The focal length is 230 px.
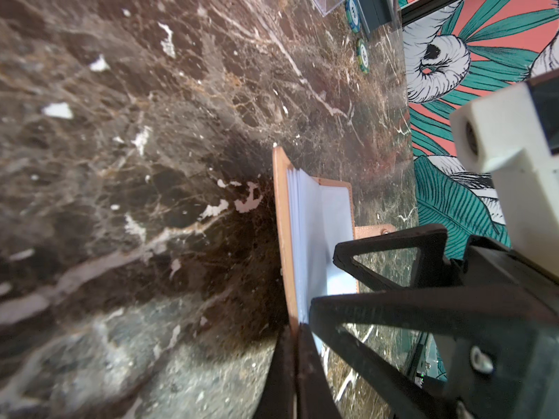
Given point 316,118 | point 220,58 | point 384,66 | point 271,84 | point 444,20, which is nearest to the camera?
point 220,58

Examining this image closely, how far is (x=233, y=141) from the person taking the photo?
12.5 centimetres

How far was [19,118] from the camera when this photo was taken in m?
0.068

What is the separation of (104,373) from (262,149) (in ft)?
0.369

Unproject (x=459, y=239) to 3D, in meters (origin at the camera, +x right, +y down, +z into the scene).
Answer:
(0.454, 0.069, 0.564)

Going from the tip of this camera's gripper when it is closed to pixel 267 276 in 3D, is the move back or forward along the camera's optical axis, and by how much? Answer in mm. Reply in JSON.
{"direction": "forward", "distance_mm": 40}

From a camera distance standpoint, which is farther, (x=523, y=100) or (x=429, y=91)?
(x=429, y=91)

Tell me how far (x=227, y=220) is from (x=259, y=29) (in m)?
0.115

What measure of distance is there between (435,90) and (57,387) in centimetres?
78.1

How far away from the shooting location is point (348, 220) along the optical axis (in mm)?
221

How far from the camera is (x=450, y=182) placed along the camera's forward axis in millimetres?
572

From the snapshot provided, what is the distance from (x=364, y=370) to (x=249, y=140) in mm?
119

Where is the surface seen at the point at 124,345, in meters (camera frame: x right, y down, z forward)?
(-0.052, 0.043, 0.084)

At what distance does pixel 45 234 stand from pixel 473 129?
162 millimetres

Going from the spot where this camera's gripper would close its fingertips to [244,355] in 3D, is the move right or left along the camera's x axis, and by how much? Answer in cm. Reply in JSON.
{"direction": "left", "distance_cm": 2.2}

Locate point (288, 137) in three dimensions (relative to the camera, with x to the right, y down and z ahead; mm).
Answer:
(6, -47, 162)

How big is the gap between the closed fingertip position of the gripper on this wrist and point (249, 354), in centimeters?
3.9

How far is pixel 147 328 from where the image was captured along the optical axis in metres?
0.090

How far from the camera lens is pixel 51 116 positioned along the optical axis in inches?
2.88

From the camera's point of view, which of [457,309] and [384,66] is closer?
[457,309]

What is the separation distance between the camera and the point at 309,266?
0.117 m

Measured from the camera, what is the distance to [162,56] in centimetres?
9.9

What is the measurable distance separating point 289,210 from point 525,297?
0.284 feet

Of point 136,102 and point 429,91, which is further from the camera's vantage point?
point 429,91

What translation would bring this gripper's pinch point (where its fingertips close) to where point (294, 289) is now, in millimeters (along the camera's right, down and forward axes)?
(1, -18, 1)

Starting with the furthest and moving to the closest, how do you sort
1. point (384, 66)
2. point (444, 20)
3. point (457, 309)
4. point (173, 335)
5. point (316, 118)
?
point (444, 20), point (384, 66), point (316, 118), point (173, 335), point (457, 309)

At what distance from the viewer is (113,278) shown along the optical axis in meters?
0.083
